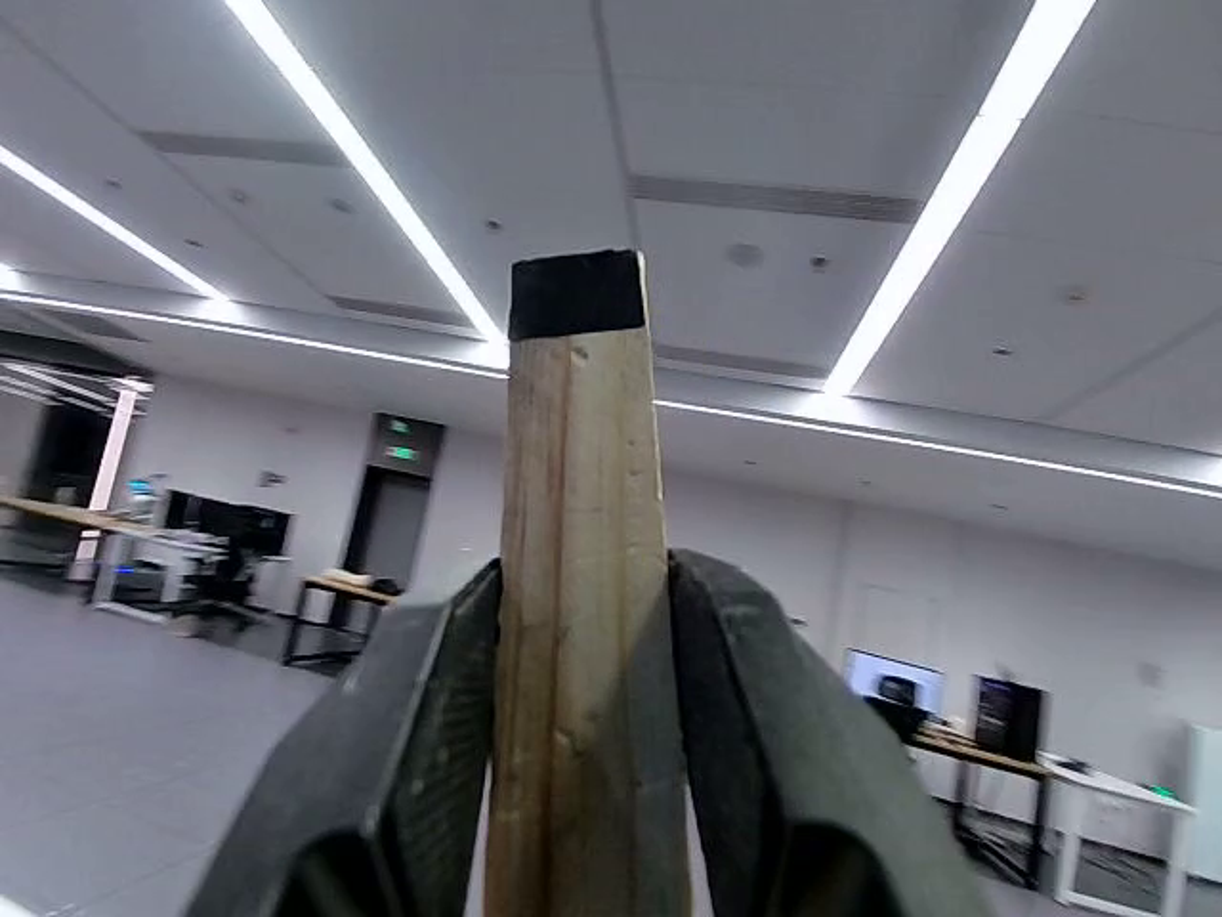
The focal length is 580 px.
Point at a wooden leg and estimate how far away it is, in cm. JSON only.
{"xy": [587, 839], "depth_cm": 7.9}
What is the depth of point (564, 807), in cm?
8.1
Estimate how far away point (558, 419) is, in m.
0.100
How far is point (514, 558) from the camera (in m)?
0.092
